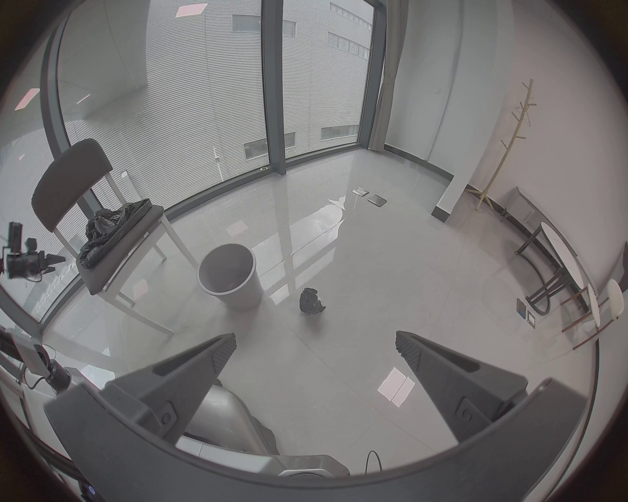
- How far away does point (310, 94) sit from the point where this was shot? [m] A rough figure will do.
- 1.28m from the camera.
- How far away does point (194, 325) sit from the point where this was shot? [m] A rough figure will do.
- 0.63m from the camera.
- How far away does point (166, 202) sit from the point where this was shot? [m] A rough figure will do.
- 1.02m from the camera.
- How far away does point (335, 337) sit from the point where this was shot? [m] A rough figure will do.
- 0.65m from the camera.
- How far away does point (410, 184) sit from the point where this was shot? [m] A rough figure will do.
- 1.57m from the camera.
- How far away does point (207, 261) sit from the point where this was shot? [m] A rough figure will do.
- 0.60m from the camera.
